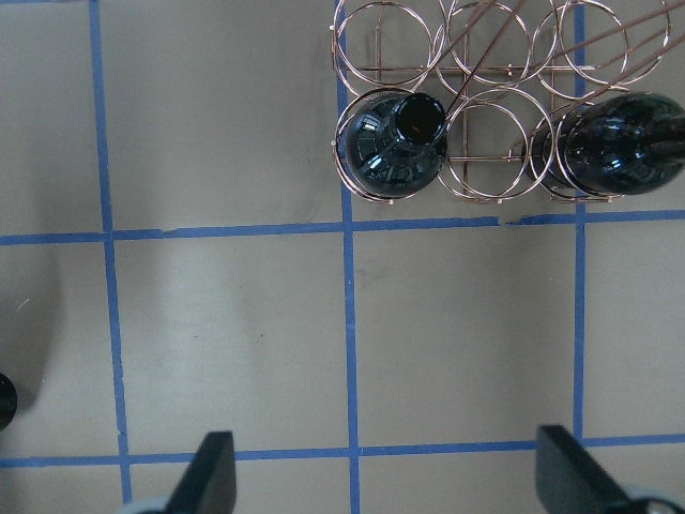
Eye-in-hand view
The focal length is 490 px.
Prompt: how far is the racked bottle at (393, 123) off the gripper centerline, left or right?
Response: 1.2 centimeters to the right

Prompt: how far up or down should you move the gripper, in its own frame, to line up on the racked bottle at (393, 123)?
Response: 11.7 centimeters up

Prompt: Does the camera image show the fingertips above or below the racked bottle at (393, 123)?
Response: below

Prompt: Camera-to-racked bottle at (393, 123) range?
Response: 24.9 centimeters

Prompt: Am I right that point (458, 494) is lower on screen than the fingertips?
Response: yes

